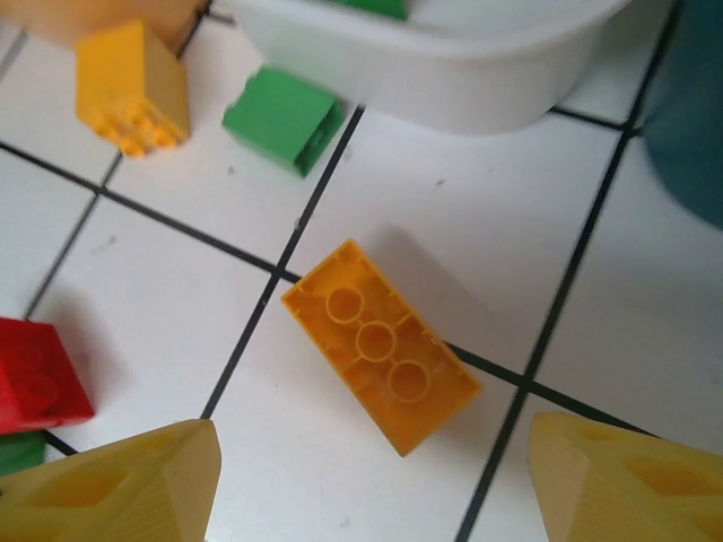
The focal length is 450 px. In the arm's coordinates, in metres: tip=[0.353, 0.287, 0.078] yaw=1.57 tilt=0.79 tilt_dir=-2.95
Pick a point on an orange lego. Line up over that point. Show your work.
Orange lego: at (382, 344)
Spot straight below the gripper: (397, 433)
Offset right in the image ~ -0.004 m
Offset up in the image ~ 0.027 m
Image right, in the arm's axes = (cos(yaw), sin(yaw)) = (cos(1.57), sin(1.57)) = (0.001, 1.000)
Image up, in the arm's axes = (-sin(yaw), cos(yaw)) = (-1.000, 0.001)
Move = offset right * image right + offset up * image up = -0.004 * (0.001, 1.000) + 0.027 * (-1.000, 0.001) = (-0.027, -0.004) m
Target = tip + move = (0.353, 0.287) + (-0.027, -0.004) = (0.326, 0.283) m
Distance to move = sqrt((-0.027)**2 + (-0.004)**2) = 0.027 m
Lined up before the move (within 0.02 m)? 0.027 >= 0.02, so no
